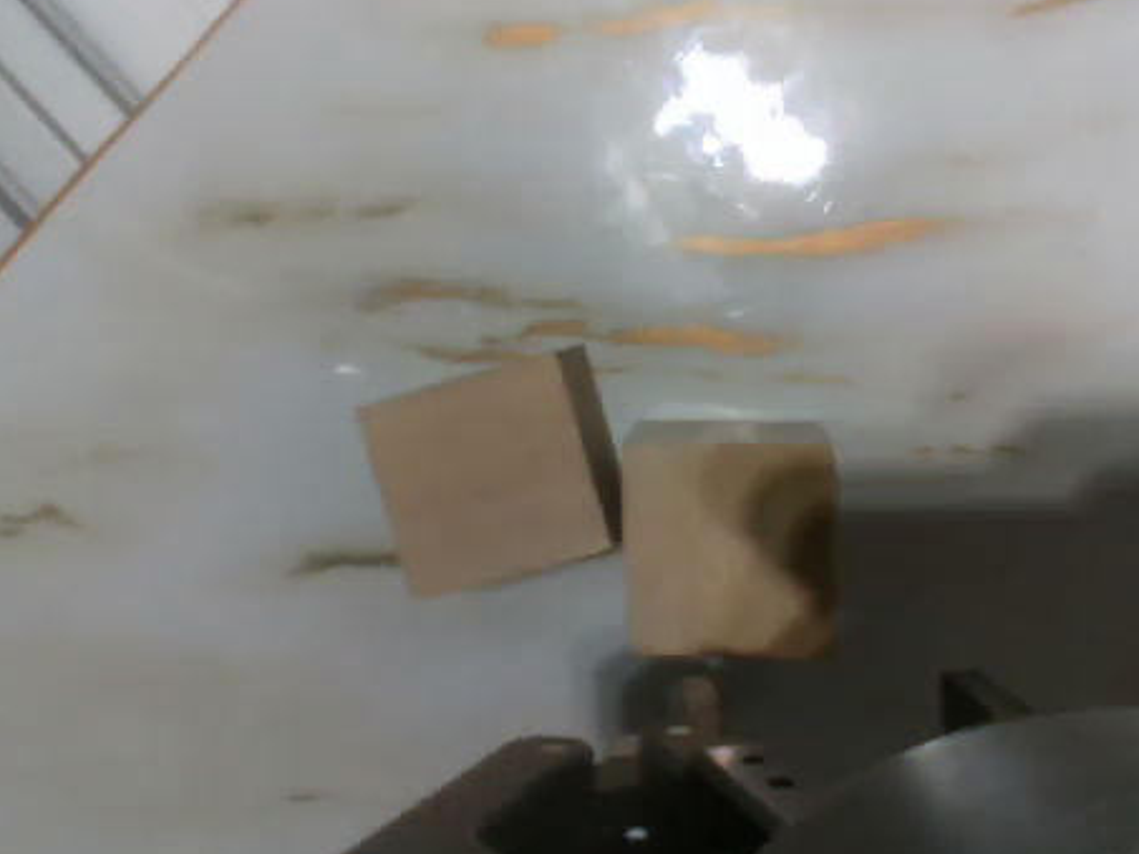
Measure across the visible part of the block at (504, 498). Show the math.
Actual size ≈ 4.8 cm
Endpoints: (470, 377), (526, 573)
Size in pixels = sqrt((526 - 470)^2 + (573 - 377)^2) = 204 px
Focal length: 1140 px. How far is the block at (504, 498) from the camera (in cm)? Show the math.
Depth = focal length * actual size / size in pixels = 1140 * 4.8 / 204 = 26.8 cm
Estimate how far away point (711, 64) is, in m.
0.296
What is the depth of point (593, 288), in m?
0.307
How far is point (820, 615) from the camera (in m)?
0.260
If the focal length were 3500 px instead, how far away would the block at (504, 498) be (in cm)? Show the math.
Depth = focal length * actual size / size in pixels = 3500 * 4.8 / 204 = 82.4 cm
